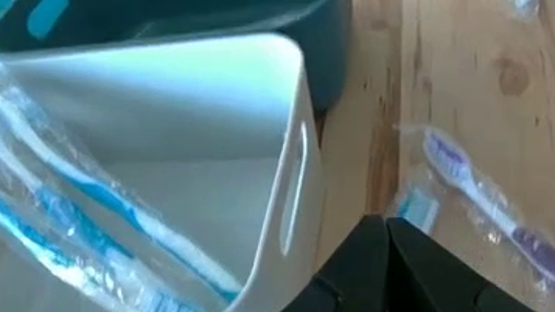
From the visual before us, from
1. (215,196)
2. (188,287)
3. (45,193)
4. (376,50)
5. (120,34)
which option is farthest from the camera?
(120,34)

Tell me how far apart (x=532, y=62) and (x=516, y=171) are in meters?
0.083

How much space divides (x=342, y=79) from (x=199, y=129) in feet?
0.288

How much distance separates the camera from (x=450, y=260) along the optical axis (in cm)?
8.1

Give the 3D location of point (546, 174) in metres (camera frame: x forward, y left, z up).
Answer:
(0.233, -0.132, -0.009)

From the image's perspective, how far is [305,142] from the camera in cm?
20.7

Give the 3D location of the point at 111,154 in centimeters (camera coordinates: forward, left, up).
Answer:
(30.9, 9.7, 0.1)

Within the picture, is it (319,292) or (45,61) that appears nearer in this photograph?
(319,292)

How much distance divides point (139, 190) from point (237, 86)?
9.1 centimetres

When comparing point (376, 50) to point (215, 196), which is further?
point (376, 50)

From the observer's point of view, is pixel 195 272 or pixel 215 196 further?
pixel 215 196

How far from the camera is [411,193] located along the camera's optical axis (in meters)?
0.248

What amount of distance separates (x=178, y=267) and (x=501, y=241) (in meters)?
0.146

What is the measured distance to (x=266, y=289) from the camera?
0.170 metres

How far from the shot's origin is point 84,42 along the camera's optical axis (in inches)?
14.82

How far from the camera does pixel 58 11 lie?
0.356 m

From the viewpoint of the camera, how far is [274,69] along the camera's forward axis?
0.783 ft

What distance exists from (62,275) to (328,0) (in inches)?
6.78

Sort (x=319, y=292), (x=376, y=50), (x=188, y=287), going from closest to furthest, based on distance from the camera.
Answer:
(x=319, y=292)
(x=188, y=287)
(x=376, y=50)

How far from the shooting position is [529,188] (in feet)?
0.757

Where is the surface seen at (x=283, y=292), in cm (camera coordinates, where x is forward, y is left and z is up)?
(18.7, -0.3, -5.1)

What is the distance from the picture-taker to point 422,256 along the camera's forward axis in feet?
0.269

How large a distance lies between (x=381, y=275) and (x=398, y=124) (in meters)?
0.215
